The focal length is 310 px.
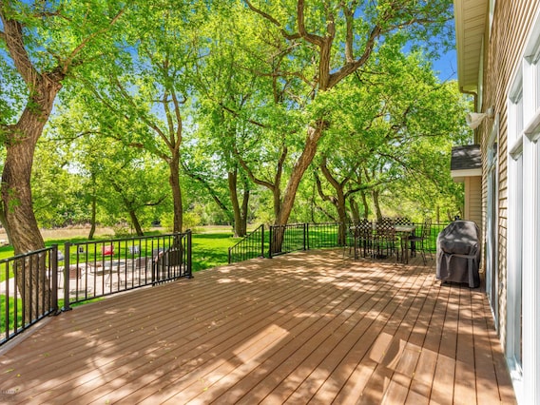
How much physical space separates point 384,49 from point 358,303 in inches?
331

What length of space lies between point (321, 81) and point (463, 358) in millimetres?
8000

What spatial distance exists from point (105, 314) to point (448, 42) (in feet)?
36.7

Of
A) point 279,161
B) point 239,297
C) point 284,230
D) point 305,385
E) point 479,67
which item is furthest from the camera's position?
point 279,161

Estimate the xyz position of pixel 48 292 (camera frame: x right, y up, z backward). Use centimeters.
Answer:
(-295, -120, -404)

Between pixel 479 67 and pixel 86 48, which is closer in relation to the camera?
pixel 86 48

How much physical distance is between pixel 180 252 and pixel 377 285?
4037 millimetres

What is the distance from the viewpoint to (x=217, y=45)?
1102 cm

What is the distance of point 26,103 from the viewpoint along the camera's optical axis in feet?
19.0

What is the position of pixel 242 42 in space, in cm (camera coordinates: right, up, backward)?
(-93, 549, -1049)

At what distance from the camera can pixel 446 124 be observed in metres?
10.7

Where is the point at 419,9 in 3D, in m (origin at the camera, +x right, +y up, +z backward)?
(4.12, 5.31, -8.52)

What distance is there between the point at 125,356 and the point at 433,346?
10.2 ft

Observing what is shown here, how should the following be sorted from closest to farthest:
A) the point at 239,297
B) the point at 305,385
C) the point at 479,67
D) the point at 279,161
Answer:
1. the point at 305,385
2. the point at 239,297
3. the point at 479,67
4. the point at 279,161

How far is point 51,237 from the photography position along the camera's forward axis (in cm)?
2716

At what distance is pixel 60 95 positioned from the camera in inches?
350

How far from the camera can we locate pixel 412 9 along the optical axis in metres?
8.56

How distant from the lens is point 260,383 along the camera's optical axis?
8.28 ft

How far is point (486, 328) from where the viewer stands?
3767 millimetres

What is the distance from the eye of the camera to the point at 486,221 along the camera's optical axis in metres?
5.62

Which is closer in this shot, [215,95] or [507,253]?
[507,253]

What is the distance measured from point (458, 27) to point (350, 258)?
588 cm

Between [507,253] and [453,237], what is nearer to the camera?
[507,253]
